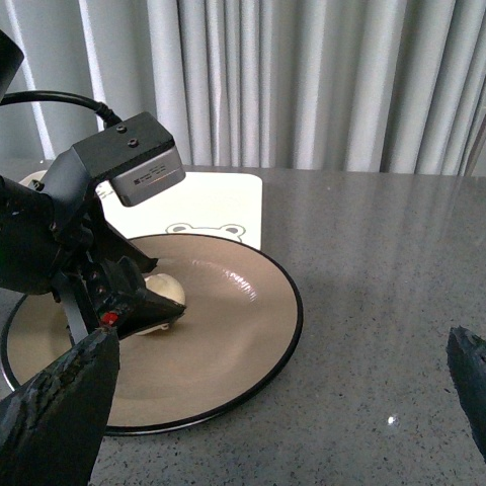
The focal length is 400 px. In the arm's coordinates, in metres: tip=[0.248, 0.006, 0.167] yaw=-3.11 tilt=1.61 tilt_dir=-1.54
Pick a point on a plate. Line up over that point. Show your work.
Plate: at (223, 354)
Going straight down, the gripper lands: below the picture
Offset right in the picture ~ -0.026 m
Offset up in the picture ~ 0.149 m
Picture right, in the arm's axes = (cos(yaw), sin(yaw)) = (cos(-3.11), sin(-3.11)) = (-1.000, -0.032)
Picture up, in the arm's axes = (-sin(yaw), cos(yaw)) = (0.032, -1.000)
Move = offset right * picture right + offset up * picture up = -0.026 * (-1.000, -0.032) + 0.149 * (0.032, -1.000) = (0.031, -0.148) m
Goal = tip + move = (0.248, 0.006) + (0.031, -0.148) = (0.279, -0.142) m
Length of the move = sqrt(0.031**2 + (-0.148)**2) = 0.151 m
Lined up before the move (within 0.02 m)? 0.151 >= 0.02, so no
